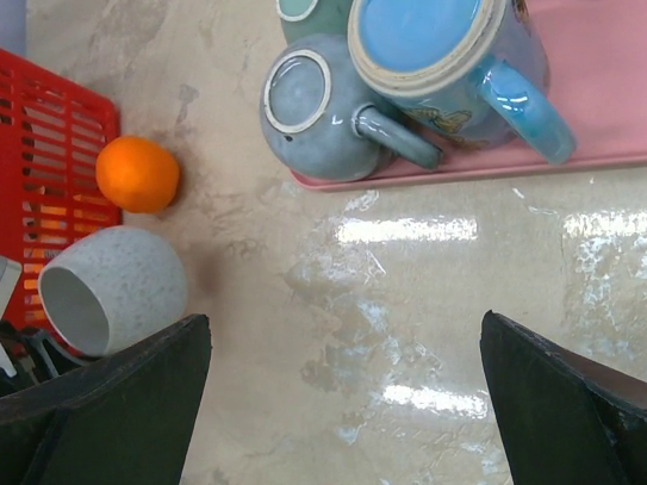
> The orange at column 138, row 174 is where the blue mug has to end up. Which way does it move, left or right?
left
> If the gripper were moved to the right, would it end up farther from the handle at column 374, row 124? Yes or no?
No
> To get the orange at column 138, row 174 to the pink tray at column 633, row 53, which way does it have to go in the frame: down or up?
up
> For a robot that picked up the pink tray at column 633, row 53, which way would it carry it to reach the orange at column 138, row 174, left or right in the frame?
left
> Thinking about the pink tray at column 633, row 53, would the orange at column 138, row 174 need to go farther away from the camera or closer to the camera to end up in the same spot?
closer
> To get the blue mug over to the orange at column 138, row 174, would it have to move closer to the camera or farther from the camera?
farther
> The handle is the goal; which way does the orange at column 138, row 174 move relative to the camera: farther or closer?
closer
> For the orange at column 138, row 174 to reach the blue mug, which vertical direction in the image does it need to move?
up
